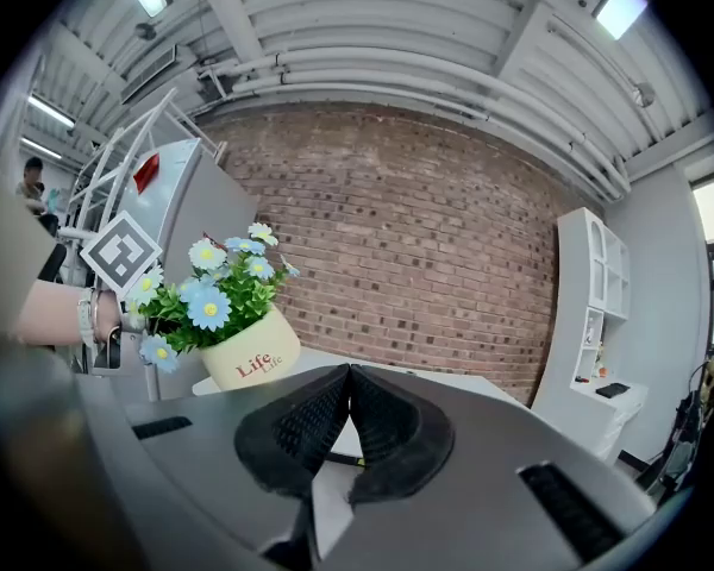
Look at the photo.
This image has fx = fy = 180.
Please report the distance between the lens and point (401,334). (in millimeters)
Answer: 959 mm.
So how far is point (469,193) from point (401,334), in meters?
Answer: 0.984 m.
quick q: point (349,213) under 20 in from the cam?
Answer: No.
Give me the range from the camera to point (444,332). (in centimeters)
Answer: 95.0 cm.
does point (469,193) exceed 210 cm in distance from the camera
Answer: No.
